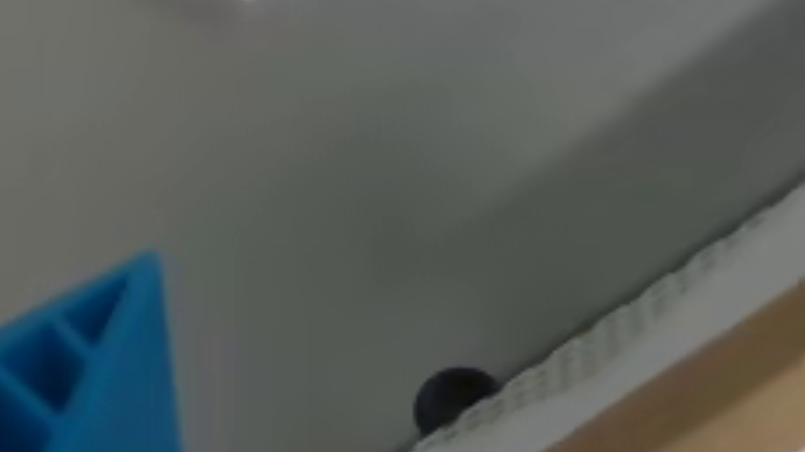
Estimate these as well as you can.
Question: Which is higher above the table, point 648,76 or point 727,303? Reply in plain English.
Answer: The one that's higher is point 727,303.

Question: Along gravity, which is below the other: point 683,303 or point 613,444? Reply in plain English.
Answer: Of point 683,303 and point 613,444, point 683,303 is lower.

